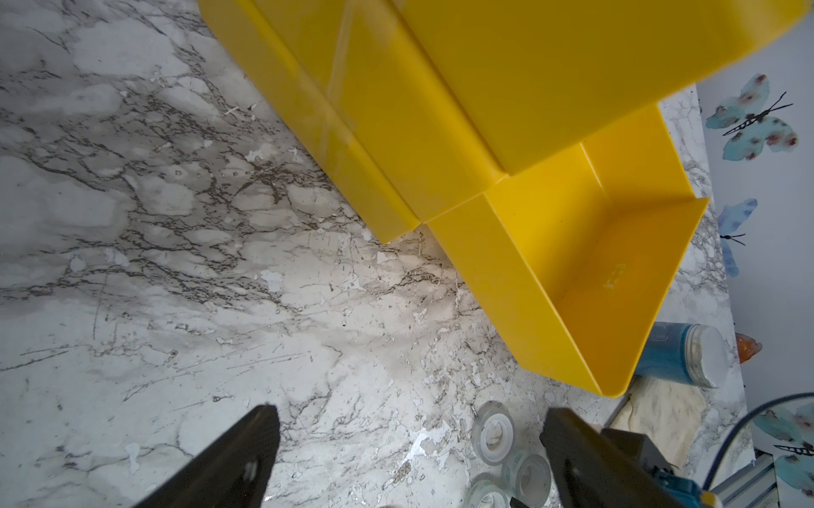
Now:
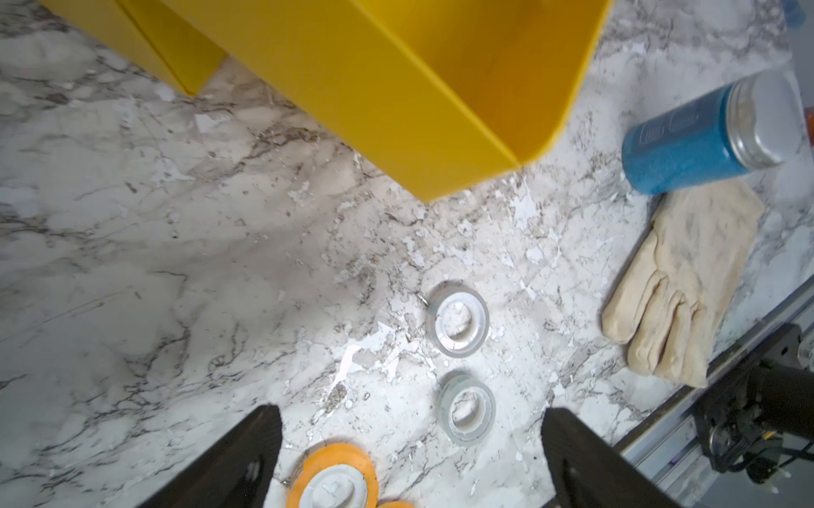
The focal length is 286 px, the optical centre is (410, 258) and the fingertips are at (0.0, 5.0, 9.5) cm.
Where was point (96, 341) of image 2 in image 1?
[278, 384]
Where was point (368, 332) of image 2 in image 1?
[435, 426]
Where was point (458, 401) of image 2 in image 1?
[481, 501]
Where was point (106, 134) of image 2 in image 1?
[329, 252]
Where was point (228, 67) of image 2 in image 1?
[407, 232]
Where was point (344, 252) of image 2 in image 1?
[434, 362]
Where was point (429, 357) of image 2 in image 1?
[468, 458]
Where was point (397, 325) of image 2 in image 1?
[454, 426]
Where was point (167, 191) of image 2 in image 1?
[349, 294]
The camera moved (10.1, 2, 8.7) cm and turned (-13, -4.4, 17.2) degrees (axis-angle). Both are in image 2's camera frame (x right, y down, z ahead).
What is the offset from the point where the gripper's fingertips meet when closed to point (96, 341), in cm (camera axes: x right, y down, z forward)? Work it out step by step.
In image 1: (278, 384)
Lens distortion: small
Without the rotation = (278, 384) rotated by (13, 4.4, -17.2) degrees = (342, 337)
Parallax in x = 342 - 96 = 246 px
Pixels from centre = 342 - 410 = -68 px
Depth = (focal length * move right - pixels from centre * move ahead) / parallax = (286 * 10.1 - (-68) * 8.7) / 246 = (2888.6 - (-591.6)) / 246 = 3480.2 / 246 = 14.1 cm
Right of the camera: about -15.6 cm
Down from the camera: about 3.8 cm
Offset = (right, down, depth) - fingertips = (-15.6, 3.8, 14.1) - (0.0, 5.0, 9.5) = (-15.6, -1.2, 4.6) cm
Would closing now pinch that exact spot? no
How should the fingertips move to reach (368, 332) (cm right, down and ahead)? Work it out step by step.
In image 1: (435, 426)
Lens distortion: small
Without the rotation = (435, 426) rotated by (13, 4.4, -17.2) degrees = (489, 334)
Parallax in x = 489 - 368 = 121 px
Pixels from centre = 489 - 410 = 79 px
Depth = (focal length * move right - pixels from centre * move ahead) / parallax = (286 * 10.1 - 79 * 8.7) / 121 = (2888.6 - 687.3) / 121 = 2201.3 / 121 = 18.2 cm
Right of the camera: about -2.7 cm
Down from the camera: about 4.4 cm
Offset = (right, down, depth) - fingertips = (-2.7, 4.4, 18.2) - (0.0, 5.0, 9.5) = (-2.7, -0.6, 8.7) cm
Would closing now pinch that exact spot? no
